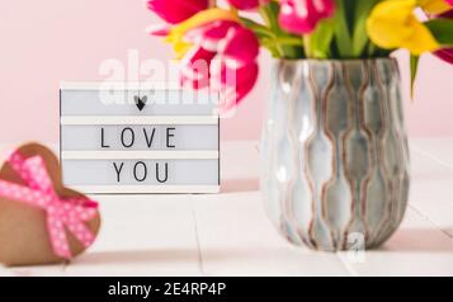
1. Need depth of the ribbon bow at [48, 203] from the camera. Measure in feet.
4.3 ft
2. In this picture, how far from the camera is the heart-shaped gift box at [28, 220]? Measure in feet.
4.3 ft
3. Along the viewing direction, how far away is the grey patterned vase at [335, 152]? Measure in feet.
4.3 ft
